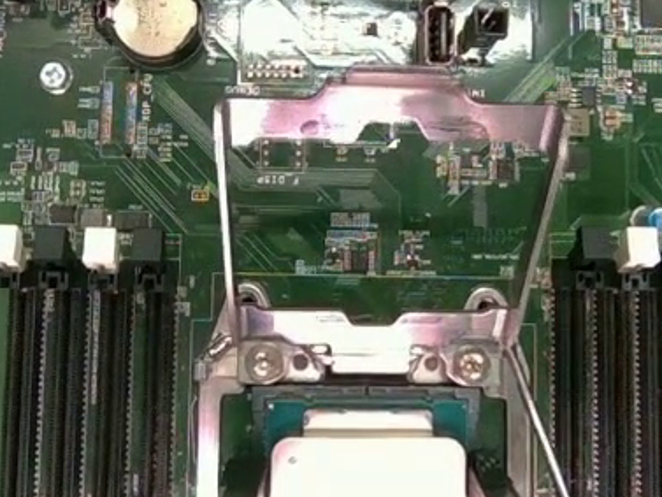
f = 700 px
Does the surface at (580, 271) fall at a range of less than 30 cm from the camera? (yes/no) Yes.
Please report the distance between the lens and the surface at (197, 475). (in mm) Approx. 160 mm.
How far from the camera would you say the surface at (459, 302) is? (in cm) Approx. 16.4 cm.
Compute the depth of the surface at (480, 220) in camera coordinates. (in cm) Approx. 16.5 cm.
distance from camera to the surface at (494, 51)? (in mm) Approx. 166 mm.
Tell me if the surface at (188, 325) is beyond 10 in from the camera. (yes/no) No.
